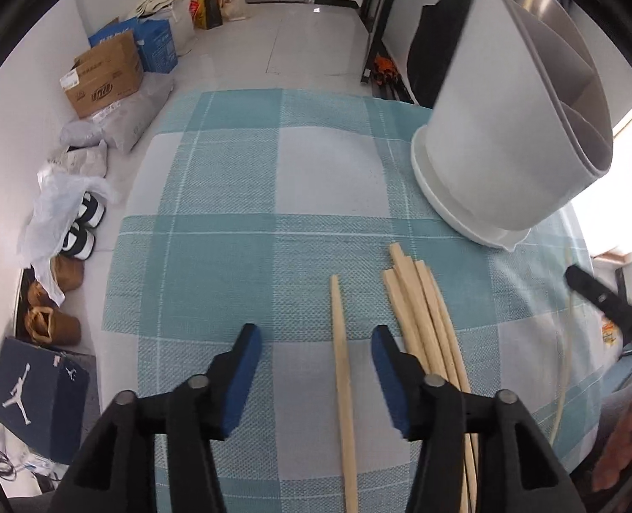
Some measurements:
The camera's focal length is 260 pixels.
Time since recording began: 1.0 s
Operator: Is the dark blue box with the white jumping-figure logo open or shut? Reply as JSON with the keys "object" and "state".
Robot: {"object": "dark blue box", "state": "shut"}
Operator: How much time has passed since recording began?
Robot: 1.0 s has passed since recording began.
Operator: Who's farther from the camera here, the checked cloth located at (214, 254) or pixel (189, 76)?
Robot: pixel (189, 76)
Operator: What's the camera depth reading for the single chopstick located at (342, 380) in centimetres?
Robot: 11.8 cm
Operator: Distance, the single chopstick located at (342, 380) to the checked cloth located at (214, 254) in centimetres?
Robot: 9.4 cm
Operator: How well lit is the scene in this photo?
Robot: Brightly lit
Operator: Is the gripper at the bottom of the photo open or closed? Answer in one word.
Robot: Open
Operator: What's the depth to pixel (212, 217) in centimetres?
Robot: 14.2 cm
